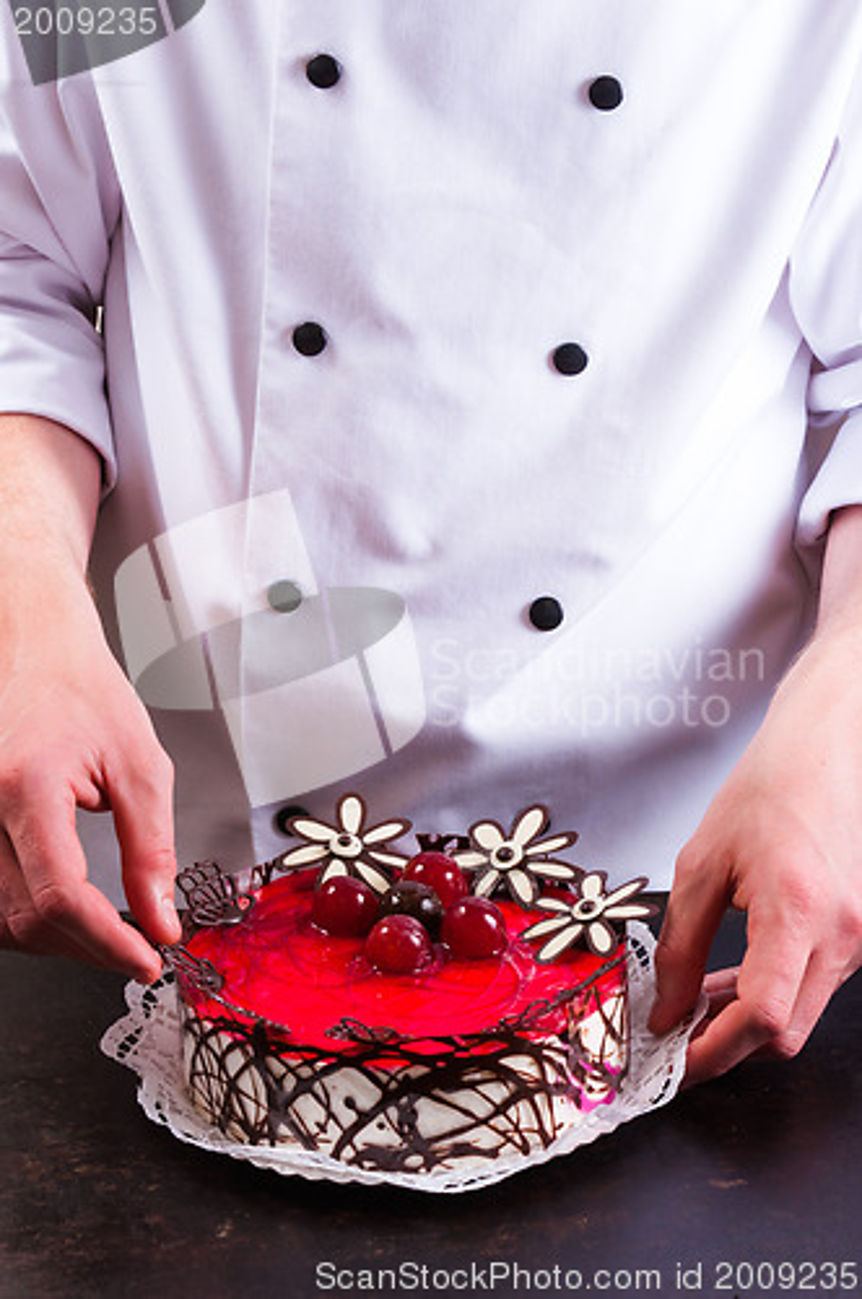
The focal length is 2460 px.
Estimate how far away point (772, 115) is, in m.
1.362
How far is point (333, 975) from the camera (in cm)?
116.2
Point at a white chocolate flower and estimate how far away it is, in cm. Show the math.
Position in the image: (585, 915)
Edge pixels: (530, 941), (645, 884)
Size in the image = √((645 − 530)² + (941 − 884)²) = 128 px
Physical size ≈ 6.1 cm
Depth = focal length × physical size ÷ size in the image = 2460 × 6.1 ÷ 128 = 117.2 cm
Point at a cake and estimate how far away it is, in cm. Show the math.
Position in the image: (403, 993)
Edge pixels: (180, 1004), (621, 983)
Size in the image = √((621 − 180)² + (1004 − 983)²) = 441 px
Physical size ≈ 20.5 cm
Depth = focal length × physical size ÷ size in the image = 2460 × 20.5 ÷ 441 = 114.4 cm
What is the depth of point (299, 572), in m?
1.398
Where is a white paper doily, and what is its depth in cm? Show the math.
Position in the image: (190, 1126)
Edge pixels: (138, 1095), (678, 1079)
Size in the image = √((678 − 138)² + (1095 − 1079)²) = 540 px
Physical size ≈ 25.4 cm
Depth = focal length × physical size ÷ size in the image = 2460 × 25.4 ÷ 540 = 115.7 cm
